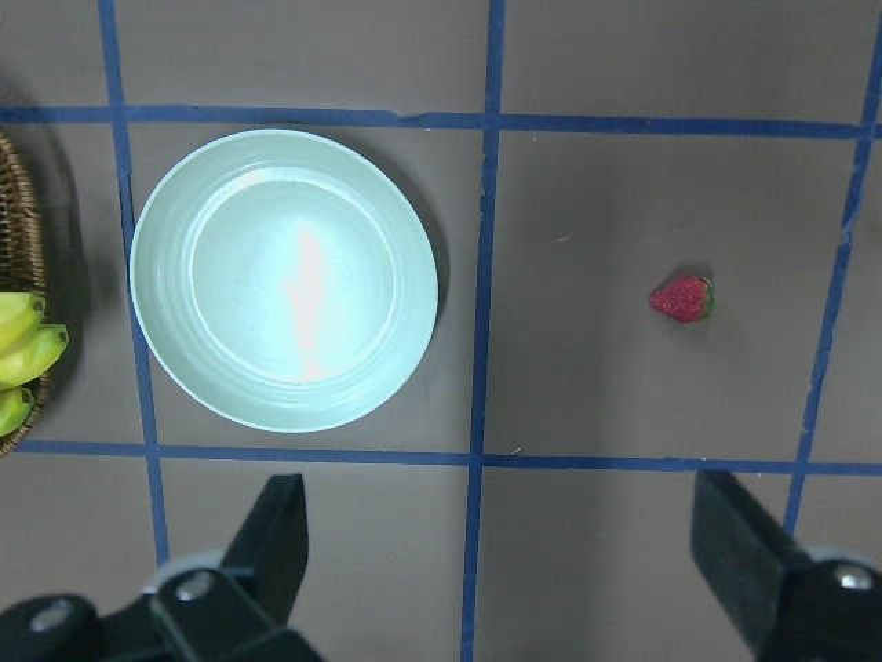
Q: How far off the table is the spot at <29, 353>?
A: 70 millimetres
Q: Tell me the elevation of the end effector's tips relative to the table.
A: 285 millimetres
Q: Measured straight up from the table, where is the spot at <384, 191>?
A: 18 millimetres
